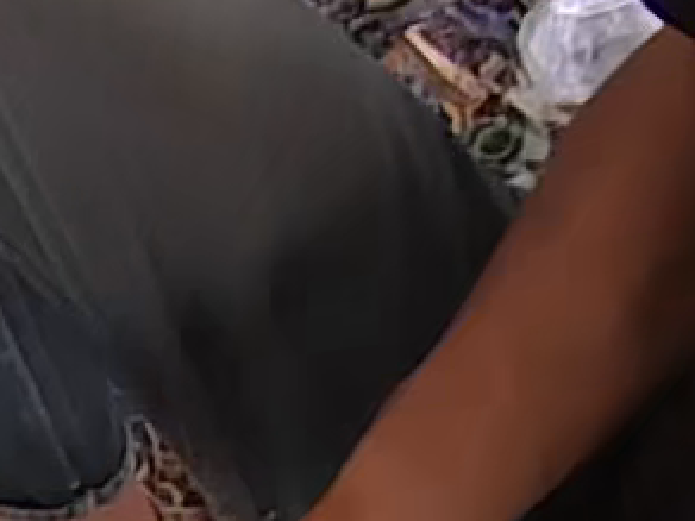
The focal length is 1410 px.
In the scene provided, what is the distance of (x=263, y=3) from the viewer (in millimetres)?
508

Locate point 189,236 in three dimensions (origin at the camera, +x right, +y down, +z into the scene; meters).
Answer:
(-0.055, -0.008, 0.492)

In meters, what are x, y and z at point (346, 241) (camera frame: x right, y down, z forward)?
(-0.001, -0.007, 0.518)

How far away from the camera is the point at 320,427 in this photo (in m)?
0.515

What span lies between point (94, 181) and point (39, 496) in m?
0.268

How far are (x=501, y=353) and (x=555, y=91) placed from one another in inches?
20.85

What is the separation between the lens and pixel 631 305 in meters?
0.445

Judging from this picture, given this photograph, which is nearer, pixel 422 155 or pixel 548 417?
pixel 548 417

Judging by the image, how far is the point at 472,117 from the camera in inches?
37.18

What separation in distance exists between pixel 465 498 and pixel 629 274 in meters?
0.089

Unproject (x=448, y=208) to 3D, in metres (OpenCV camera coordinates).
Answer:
(0.038, -0.020, 0.539)

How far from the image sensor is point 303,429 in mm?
511

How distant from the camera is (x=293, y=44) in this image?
0.517 meters

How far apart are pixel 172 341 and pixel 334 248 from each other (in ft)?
0.236

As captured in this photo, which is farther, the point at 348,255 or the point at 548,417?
the point at 348,255

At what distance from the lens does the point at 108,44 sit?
1.555 feet

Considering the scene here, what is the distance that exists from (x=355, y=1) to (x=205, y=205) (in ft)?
1.592

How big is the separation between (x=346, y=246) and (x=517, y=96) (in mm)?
461

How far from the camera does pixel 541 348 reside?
432 millimetres

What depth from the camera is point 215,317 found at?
0.492 m
